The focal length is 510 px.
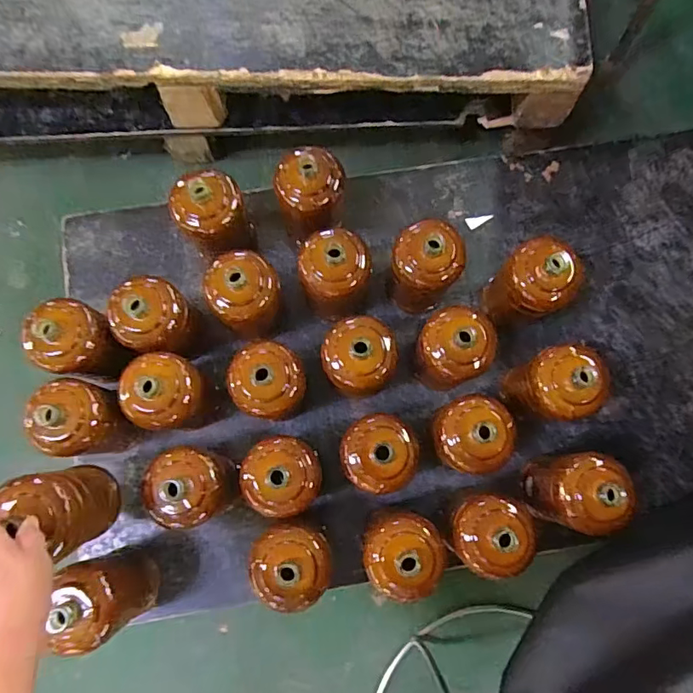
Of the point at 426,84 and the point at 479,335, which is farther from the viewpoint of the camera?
the point at 426,84

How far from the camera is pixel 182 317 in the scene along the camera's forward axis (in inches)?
25.14

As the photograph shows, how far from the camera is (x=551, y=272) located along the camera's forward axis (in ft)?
2.052

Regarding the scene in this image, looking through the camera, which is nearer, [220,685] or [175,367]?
[175,367]

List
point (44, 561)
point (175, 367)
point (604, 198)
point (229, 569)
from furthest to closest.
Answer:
point (604, 198)
point (229, 569)
point (175, 367)
point (44, 561)

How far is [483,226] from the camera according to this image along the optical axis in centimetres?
81.0

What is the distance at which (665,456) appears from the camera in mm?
742

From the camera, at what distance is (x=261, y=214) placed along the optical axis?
0.783 m

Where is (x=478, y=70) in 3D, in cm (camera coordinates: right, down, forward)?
(18.8, -39.6, 73.3)

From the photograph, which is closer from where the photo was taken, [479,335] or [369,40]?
[479,335]

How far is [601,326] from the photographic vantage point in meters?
0.787

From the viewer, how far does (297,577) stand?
54.8 cm

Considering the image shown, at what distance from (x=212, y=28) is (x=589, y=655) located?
2.909 feet

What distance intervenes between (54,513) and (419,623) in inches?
21.66

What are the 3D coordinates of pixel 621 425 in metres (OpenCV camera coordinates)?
(0.405, 0.116, 0.752)

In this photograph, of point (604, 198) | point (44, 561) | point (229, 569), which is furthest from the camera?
point (604, 198)

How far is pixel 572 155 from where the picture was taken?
0.845m

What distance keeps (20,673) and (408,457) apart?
0.395 metres

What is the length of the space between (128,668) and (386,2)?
105.3 centimetres

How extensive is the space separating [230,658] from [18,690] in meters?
0.480

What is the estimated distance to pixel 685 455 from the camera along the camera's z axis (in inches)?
29.33

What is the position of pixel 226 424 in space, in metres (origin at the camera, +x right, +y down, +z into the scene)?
(-0.174, 0.114, 0.746)

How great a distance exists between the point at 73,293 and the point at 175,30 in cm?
41.0
